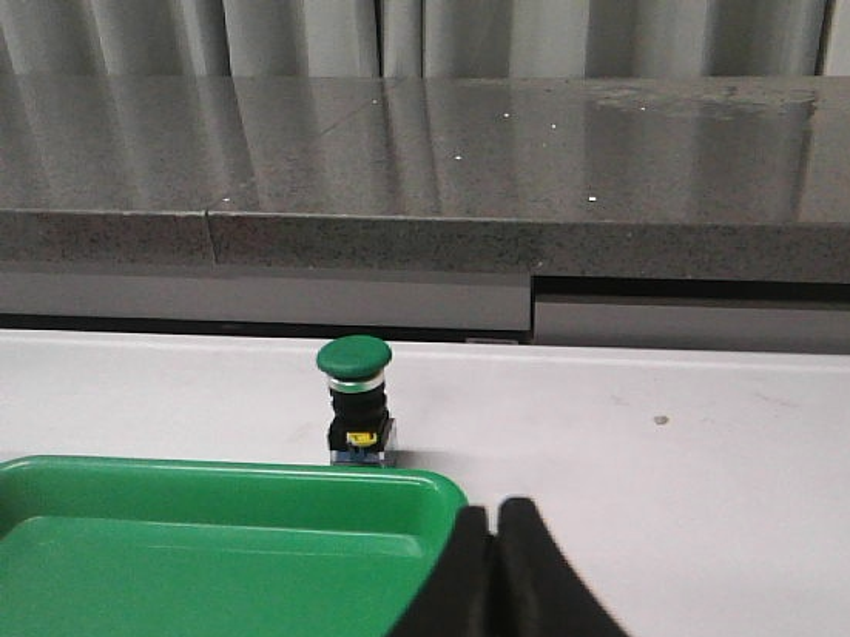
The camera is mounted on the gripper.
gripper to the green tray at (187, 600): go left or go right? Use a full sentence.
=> With respect to the fingers, the green tray at (187, 600) is located on the left.
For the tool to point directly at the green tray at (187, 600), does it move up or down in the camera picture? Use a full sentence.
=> For the jaws to point directly at the green tray at (187, 600), the camera frame direction is down.
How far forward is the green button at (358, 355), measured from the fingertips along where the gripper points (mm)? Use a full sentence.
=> Only counting the approach direction, the green button at (358, 355) is forward of the fingertip plane by 263 mm.
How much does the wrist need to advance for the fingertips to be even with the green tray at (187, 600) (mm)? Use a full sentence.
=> Along the tool axis, the green tray at (187, 600) sits beyond the tool tip by 182 mm.
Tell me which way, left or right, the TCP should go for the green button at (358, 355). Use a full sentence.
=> From the hand's current position, the green button at (358, 355) is to the left.
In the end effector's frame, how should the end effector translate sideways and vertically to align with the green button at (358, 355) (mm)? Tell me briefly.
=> It's 71 mm left and 66 mm down.
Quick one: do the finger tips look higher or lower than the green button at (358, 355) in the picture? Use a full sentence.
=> The finger tips are lower in the picture.
